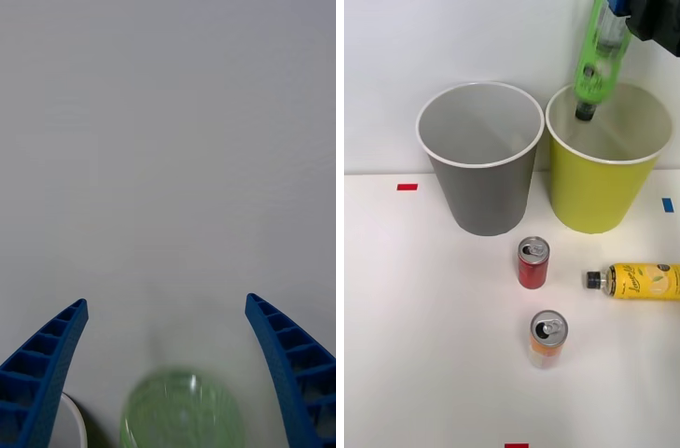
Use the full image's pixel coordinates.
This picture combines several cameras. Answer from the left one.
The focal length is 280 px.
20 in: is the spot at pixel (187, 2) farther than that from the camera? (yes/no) no
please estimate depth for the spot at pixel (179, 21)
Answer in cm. Somewhere near 26.0 cm.
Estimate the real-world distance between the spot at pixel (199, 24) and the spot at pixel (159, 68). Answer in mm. Somewhere around 54 mm.
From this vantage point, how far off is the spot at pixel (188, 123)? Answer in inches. Close to 10.1 in.
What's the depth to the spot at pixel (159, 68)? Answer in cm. Approximately 26.3 cm.
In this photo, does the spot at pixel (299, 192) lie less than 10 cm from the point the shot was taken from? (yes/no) no
